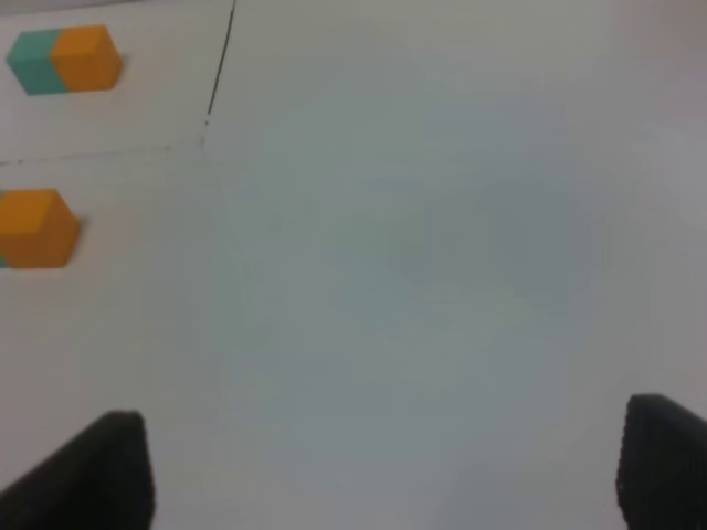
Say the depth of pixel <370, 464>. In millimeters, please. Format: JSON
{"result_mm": 358}
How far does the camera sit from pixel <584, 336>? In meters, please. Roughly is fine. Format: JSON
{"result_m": 0.39}
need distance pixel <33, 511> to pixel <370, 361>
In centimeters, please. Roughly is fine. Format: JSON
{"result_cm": 32}
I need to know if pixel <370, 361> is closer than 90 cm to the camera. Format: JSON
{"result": true}
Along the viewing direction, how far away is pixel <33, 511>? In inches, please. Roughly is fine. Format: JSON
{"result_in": 3}
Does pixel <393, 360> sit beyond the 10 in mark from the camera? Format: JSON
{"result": true}
